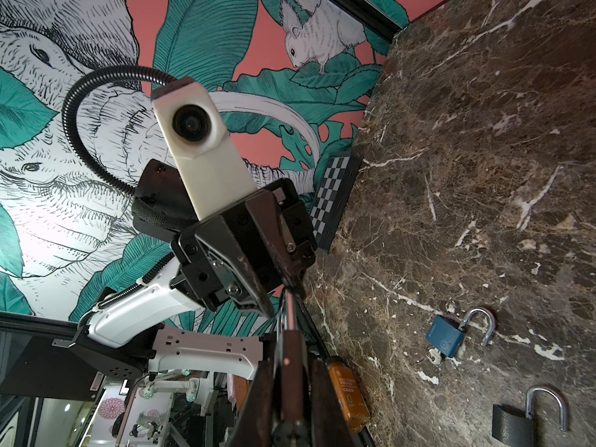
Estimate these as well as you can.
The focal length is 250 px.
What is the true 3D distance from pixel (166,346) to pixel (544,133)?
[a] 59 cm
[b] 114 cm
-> a
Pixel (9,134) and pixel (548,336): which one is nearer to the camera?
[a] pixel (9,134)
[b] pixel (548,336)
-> b
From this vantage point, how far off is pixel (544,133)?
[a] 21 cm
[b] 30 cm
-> b
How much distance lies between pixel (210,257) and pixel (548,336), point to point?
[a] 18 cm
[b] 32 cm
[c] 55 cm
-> b
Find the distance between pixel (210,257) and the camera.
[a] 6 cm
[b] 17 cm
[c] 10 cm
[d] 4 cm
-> b
